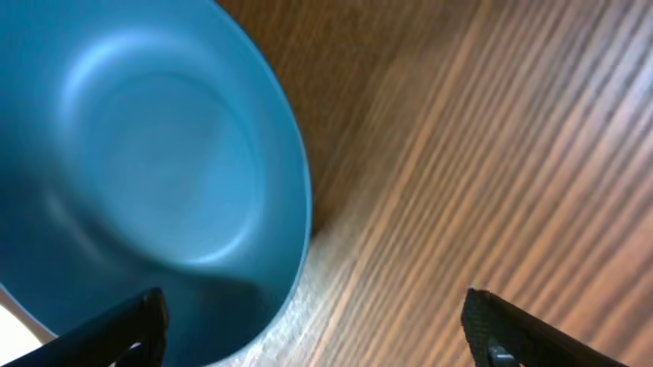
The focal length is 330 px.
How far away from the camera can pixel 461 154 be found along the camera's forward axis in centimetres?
16.2

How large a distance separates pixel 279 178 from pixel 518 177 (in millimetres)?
119

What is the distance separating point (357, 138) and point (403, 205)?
43 millimetres

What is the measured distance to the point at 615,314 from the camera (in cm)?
16.3

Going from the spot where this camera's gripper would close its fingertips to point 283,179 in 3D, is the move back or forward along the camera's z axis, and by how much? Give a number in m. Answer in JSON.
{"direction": "forward", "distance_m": 0.080}

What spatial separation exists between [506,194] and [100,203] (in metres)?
0.241

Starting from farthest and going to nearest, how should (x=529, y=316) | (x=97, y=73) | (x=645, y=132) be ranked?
(x=97, y=73) > (x=645, y=132) > (x=529, y=316)

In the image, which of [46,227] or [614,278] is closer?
[614,278]

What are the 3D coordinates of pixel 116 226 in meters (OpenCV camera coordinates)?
(-0.136, 0.029, 0.216)

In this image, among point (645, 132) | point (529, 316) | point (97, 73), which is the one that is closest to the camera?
point (529, 316)

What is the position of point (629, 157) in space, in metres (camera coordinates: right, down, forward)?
(0.136, -0.011, 0.146)

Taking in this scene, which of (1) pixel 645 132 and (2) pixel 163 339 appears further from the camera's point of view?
(1) pixel 645 132

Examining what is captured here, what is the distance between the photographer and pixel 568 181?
154 millimetres

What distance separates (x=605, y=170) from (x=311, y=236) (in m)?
0.146

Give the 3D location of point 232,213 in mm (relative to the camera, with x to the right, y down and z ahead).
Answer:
(-54, 19, 196)

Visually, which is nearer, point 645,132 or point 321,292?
point 645,132

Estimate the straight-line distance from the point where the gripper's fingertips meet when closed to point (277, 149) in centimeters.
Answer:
9.6

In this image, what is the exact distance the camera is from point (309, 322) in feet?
0.665

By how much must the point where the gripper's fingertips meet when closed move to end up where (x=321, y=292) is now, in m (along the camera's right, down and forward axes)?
(-0.001, 0.030, 0.101)

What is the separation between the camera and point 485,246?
0.169 meters

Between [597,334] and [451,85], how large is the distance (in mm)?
147

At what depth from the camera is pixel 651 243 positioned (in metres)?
0.152

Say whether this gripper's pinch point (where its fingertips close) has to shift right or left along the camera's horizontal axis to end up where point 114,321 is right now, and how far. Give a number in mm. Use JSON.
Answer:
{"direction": "left", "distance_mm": 45}

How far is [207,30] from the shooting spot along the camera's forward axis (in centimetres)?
16.2

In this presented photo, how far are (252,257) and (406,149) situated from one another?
0.107 metres

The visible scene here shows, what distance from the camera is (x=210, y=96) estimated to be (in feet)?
0.593

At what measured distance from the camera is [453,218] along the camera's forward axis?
16.9cm
